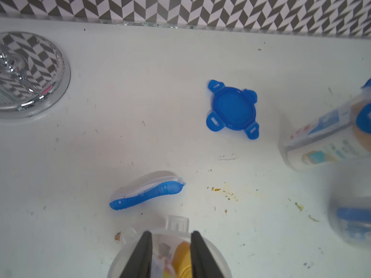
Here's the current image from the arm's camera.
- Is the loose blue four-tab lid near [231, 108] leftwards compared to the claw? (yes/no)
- no
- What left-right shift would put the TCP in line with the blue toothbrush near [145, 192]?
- 2.5 cm to the left
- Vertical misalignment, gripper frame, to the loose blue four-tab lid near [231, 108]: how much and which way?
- 0.8 cm up
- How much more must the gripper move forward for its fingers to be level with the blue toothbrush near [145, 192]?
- roughly 11.3 cm
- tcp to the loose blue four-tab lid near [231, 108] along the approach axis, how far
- roughly 23.6 cm
